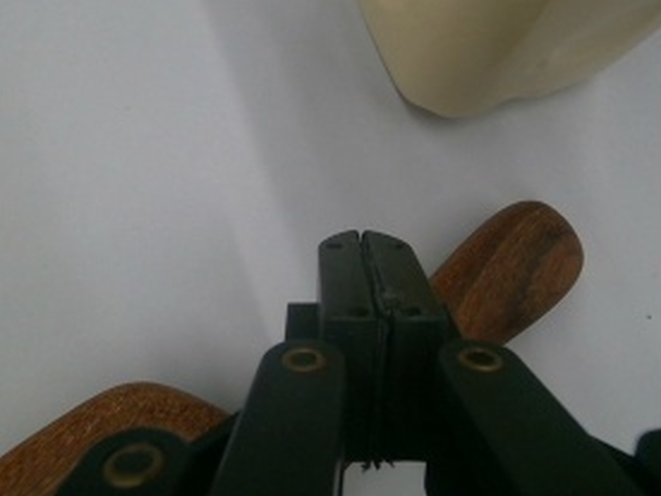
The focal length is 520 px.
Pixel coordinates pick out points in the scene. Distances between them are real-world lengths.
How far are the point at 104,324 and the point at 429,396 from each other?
0.106 m

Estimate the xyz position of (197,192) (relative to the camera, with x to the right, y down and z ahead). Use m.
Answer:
(-0.041, -0.017, 0.158)

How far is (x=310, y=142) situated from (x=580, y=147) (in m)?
0.092

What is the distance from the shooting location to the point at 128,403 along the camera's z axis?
0.333 feet

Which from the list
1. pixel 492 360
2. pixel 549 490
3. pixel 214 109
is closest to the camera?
pixel 549 490

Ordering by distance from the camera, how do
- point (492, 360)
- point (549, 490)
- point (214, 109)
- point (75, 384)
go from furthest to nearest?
point (214, 109), point (75, 384), point (492, 360), point (549, 490)

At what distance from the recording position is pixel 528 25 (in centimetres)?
11.7

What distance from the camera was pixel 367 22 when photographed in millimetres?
168

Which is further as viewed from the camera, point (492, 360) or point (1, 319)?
point (1, 319)

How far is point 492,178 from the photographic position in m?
0.171

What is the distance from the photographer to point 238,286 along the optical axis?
0.506 ft

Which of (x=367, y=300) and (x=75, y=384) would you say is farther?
(x=75, y=384)

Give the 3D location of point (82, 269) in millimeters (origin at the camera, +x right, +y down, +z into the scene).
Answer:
(-72, 6, 149)

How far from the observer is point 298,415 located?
61 millimetres

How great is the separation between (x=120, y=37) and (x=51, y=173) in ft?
0.164

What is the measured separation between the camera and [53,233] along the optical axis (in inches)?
5.92

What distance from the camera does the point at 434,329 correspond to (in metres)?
0.078

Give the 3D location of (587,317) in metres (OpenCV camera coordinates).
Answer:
(0.081, 0.022, 0.166)

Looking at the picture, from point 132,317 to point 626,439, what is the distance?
152mm

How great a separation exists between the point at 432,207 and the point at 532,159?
0.130ft

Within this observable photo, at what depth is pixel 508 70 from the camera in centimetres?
13.7

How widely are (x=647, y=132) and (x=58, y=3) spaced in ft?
0.667

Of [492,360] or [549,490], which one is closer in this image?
[549,490]
